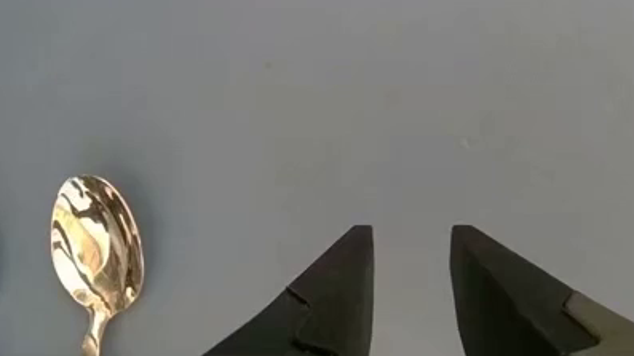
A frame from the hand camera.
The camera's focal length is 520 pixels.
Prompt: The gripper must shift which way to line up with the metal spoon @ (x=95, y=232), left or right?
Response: left

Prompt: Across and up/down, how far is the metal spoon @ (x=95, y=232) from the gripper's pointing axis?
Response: 109 millimetres left, 30 millimetres down

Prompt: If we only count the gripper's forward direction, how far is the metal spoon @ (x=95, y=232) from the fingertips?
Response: 65 millimetres

